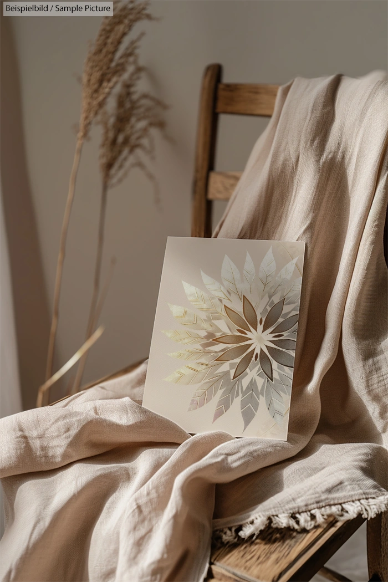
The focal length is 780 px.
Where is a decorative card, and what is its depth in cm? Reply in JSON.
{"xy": [226, 335], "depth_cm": 103.8}
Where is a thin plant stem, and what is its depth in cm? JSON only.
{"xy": [61, 257], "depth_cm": 145.5}
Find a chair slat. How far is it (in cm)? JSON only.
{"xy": [246, 99], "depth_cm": 125.5}
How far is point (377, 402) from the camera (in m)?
0.980
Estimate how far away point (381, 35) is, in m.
1.217
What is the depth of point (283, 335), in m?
1.016
